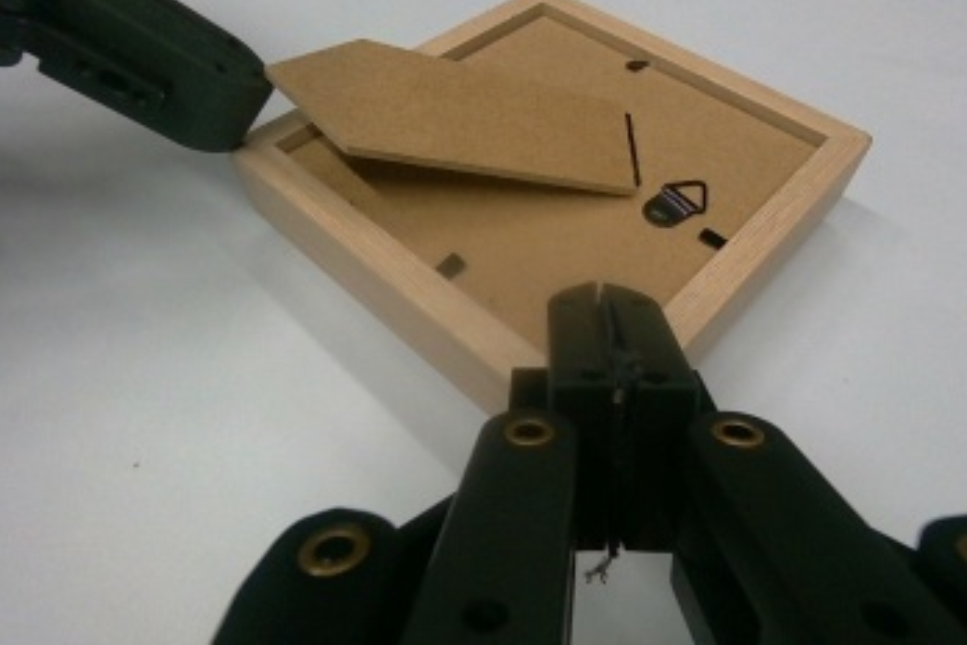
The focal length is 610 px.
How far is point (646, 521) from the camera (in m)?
0.077
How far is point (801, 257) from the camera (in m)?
0.174
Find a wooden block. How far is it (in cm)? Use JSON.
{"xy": [409, 109], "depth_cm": 14.0}
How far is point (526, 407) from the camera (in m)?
0.080
